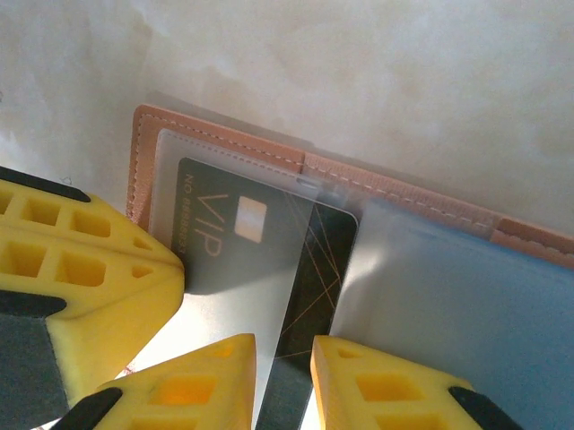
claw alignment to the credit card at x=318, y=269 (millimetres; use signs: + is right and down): [7, -23]
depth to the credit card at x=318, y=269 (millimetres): 87
